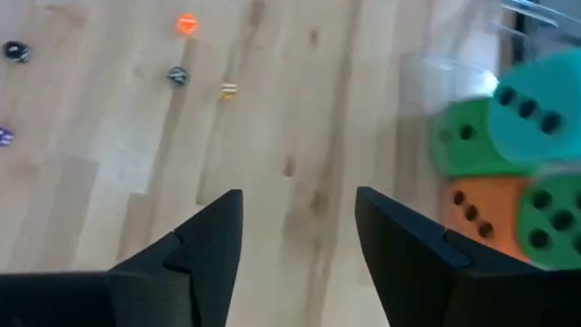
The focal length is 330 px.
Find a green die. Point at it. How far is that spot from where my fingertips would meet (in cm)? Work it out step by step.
Where the fingertips would meet: at (305, 208), depth ≈ 10.9 cm
Green die: at (464, 154), depth ≈ 32.5 cm
Ahead = object depth - fingertip depth = 32.5 - 10.9 = 21.6 cm
Right of the fingertips ≈ 18.0 cm
Down from the fingertips ≈ -1.7 cm
Distance = √(ahead² + right² + down²) = √(21.6² + 18.0² + (-1.7)²) = 28.2 cm
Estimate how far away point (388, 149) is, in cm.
36.6
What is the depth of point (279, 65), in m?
0.34
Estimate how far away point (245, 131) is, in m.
0.32
